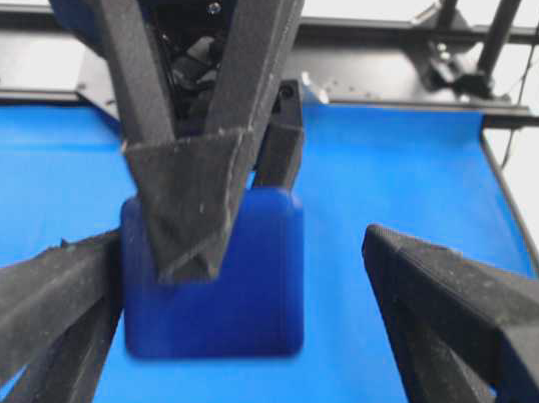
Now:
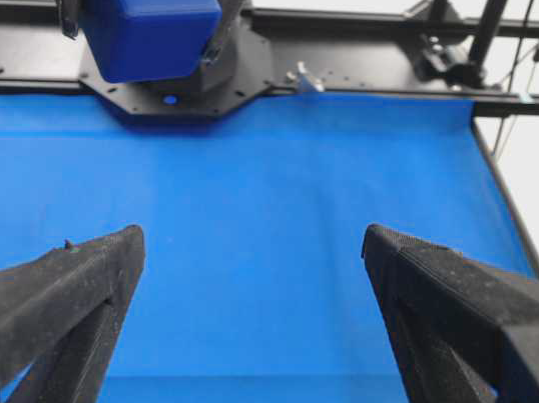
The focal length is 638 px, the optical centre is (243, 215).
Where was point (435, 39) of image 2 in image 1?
[443, 47]
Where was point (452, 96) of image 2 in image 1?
[460, 108]
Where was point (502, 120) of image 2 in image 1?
[511, 132]
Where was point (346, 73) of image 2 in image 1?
[351, 83]
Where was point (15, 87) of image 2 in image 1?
[11, 98]
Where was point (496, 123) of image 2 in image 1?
[505, 135]
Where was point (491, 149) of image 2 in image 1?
[500, 163]
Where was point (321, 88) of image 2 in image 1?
[325, 99]
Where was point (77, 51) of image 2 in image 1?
[76, 60]
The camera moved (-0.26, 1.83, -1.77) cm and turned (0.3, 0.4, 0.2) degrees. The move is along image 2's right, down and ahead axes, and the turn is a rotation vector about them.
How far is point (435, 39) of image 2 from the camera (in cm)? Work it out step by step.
Same point in image 1: (443, 47)
Lens distortion: small
With the camera's turn undone = (443, 47) rotated by (-0.3, -0.4, -0.2) degrees = (437, 50)
Shift in y = 50 - 39 = 11 px
Pixels from centre = 50 - 215 = -165 px
Depth = (focal length × move down - pixels from centre × move ahead) / shift = (638 × 1.83 - (-165) × (-1.77)) / 11 = (1167.54 - 292.05) / 11 = 875.49 / 11 = 79.6 cm
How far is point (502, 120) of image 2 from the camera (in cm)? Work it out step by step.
Same point in image 1: (511, 132)
Lens distortion: small
With the camera's turn undone = (511, 132) rotated by (-0.3, -0.4, -0.2) degrees = (505, 135)
Shift in y = 135 - 120 = 15 px
Pixels from centre = 135 - 215 = -80 px
Depth = (focal length × move down - pixels from centre × move ahead) / shift = (638 × 1.83 - (-80) × (-1.77)) / 15 = (1167.54 - 141.6) / 15 = 1025.94 / 15 = 68.4 cm
